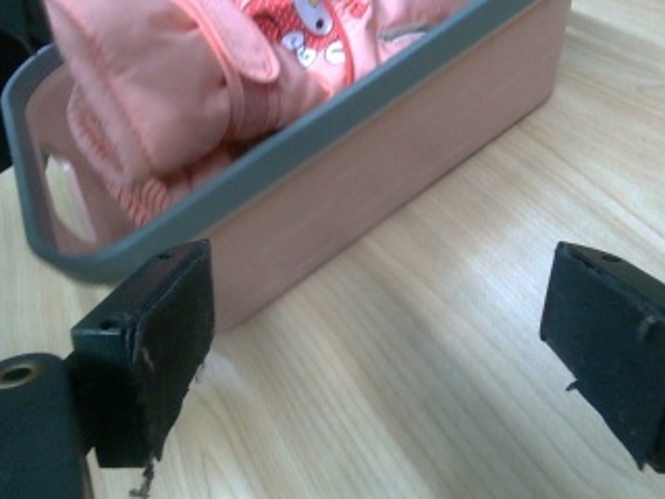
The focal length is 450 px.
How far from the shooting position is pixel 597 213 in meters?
0.203

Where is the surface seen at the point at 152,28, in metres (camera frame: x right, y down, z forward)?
(-0.061, -0.075, 0.153)

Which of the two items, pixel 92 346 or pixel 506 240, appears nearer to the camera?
pixel 92 346

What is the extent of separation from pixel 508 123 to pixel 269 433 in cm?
19.3

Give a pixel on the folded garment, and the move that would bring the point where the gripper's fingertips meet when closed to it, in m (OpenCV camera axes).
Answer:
(175, 71), offset (-0.064, -0.068, 0.044)

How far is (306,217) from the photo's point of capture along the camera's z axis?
0.195 meters

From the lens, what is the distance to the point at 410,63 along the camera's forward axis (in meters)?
0.164

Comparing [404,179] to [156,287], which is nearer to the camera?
[156,287]

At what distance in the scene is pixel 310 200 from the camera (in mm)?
189

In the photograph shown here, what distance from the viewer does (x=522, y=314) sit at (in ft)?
0.620

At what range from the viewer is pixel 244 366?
0.215 meters

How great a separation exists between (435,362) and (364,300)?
0.044 metres

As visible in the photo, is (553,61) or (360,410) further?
(553,61)

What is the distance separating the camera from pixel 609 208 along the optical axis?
20.3cm

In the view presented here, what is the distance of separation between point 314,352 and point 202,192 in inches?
3.66

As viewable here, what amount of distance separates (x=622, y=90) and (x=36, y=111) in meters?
0.324

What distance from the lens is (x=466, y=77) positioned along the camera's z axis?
0.191 meters

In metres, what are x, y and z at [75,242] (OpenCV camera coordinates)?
(-0.103, -0.003, 0.181)
